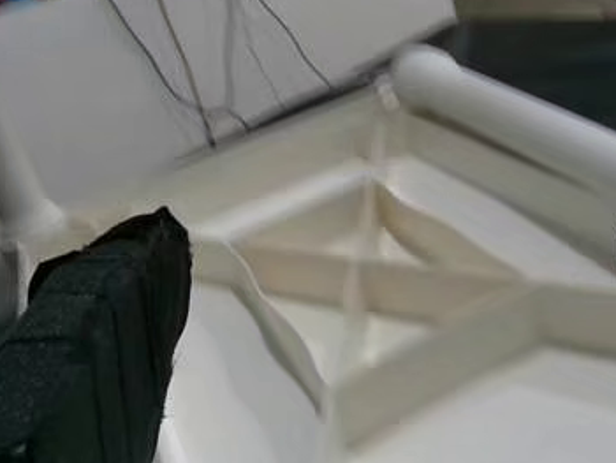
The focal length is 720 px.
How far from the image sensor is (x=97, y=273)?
0.084m

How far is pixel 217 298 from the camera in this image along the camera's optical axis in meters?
0.374

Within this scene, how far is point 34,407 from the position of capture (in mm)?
64

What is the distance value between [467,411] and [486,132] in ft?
0.594

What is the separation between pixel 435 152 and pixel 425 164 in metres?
0.011

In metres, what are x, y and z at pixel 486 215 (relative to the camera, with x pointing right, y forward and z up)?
(0.090, 0.354, 0.008)

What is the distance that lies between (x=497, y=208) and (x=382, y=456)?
16.1cm

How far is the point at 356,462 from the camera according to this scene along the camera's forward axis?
23.7 centimetres

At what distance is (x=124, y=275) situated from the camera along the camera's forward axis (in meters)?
0.085

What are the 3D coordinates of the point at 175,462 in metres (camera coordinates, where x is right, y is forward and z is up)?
(-0.049, 0.271, -0.084)

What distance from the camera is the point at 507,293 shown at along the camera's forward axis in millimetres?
270

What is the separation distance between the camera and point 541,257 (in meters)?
0.308

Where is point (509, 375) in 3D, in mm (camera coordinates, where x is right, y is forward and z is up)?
(71, 250, -50)

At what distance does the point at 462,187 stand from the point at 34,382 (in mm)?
336

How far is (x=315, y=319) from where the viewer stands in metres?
0.318

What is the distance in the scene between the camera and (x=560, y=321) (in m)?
0.260

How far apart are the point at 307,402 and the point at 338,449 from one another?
0.106 ft
